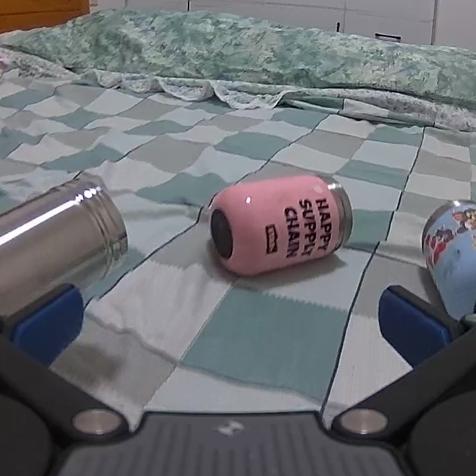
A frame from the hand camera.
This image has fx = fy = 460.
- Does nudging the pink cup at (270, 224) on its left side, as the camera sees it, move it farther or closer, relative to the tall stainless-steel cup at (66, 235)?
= farther
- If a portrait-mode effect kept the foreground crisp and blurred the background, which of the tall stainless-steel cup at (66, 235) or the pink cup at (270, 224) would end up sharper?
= the tall stainless-steel cup
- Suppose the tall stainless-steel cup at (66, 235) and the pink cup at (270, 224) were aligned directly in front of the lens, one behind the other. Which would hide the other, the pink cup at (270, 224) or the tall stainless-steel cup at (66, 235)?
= the tall stainless-steel cup
